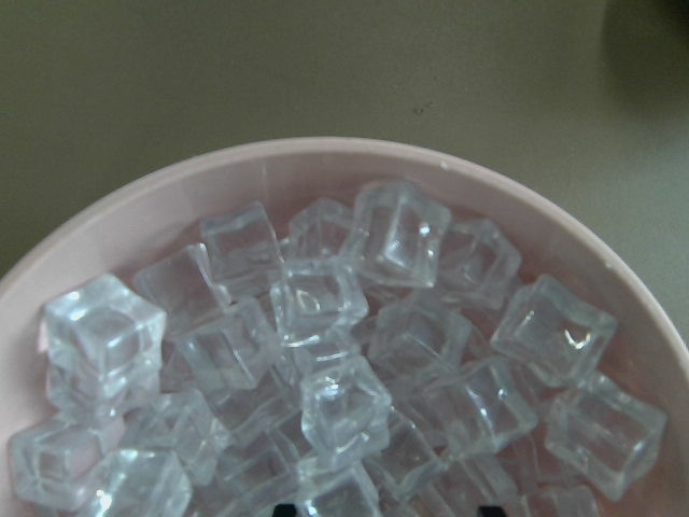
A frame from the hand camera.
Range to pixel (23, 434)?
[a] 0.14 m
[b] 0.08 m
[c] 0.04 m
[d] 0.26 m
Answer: [a]
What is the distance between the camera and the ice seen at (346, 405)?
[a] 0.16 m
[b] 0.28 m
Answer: [a]
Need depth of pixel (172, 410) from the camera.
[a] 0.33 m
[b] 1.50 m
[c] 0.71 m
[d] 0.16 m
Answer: [d]
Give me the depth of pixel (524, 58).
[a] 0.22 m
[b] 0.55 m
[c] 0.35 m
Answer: [a]
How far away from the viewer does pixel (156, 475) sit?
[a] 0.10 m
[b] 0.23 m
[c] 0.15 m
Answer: [c]
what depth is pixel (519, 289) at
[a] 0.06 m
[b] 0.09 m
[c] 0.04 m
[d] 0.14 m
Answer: [d]
